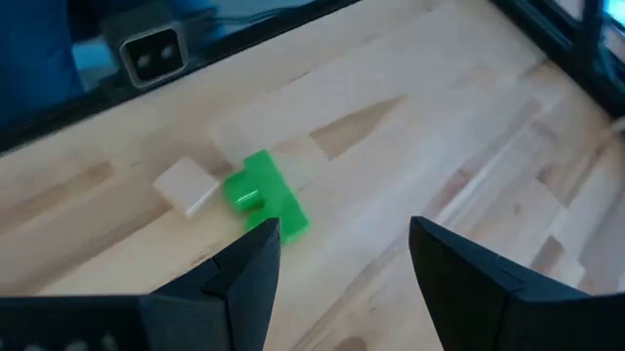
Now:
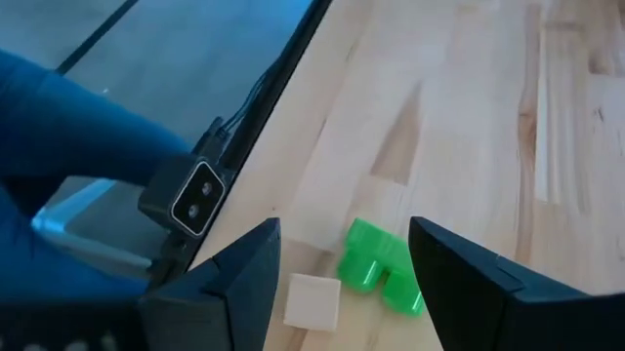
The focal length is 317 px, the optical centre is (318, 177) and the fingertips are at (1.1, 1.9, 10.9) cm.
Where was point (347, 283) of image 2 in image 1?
[226, 195]
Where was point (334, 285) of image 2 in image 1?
[211, 183]
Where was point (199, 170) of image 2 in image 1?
[168, 31]
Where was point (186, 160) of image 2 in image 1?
[161, 14]
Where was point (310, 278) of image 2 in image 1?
[196, 166]
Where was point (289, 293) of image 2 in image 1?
[170, 168]
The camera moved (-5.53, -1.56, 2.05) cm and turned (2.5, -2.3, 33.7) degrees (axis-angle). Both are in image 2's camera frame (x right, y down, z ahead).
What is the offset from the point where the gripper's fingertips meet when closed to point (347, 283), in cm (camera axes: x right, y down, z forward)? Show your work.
Same point in image 1: (226, 195)
Lens distortion: small
Corrected for the turn = (226, 195) rotated by (-2.5, 2.3, -33.7) degrees = (268, 252)
Parallax in x = 268 - 347 = -79 px
Pixels from centre = 268 - 318 = -50 px
Depth = (focal length * move right - pixels from centre * move ahead) / parallax = (317 * (-5.53) - (-50) * 2.05) / (-79) = (-1753.01 - (-102.5)) / (-79) = -1650.51 / (-79) = 20.9 cm
Right of the camera = (x - centre x) * depth / focal length = (347 - 318) * 20.9 / 317 = 1.9 cm
Down from the camera = (y - centre y) * depth / focal length = (283 - 177) * 20.9 / 317 = 7.0 cm
From the fingertips = (right, down, depth) - fingertips = (1.9, 7.0, 20.9) - (1.1, 1.9, 10.9) = (0.8, 5.1, 10.0) cm
If I closed now, would that point be between the fingertips? no
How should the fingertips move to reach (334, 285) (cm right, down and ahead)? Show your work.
Same point in image 1: (211, 183)
Lens distortion: small
Corrected for the turn = (211, 183) rotated by (-2.5, 2.3, -33.7) degrees = (249, 250)
Parallax in x = 249 - 334 = -85 px
Pixels from centre = 249 - 318 = -69 px
Depth = (focal length * move right - pixels from centre * move ahead) / parallax = (317 * (-5.53) - (-69) * 2.05) / (-85) = (-1753.01 - (-141.45)) / (-85) = -1611.56 / (-85) = 19.0 cm
Right of the camera = (x - centre x) * depth / focal length = (334 - 318) * 19.0 / 317 = 1.0 cm
Down from the camera = (y - centre y) * depth / focal length = (285 - 177) * 19.0 / 317 = 6.5 cm
From the fingertips = (right, down, depth) - fingertips = (1.0, 6.5, 19.0) - (1.1, 1.9, 10.9) = (-0.1, 4.6, 8.1) cm
If I closed now, would that point be between the fingertips? no
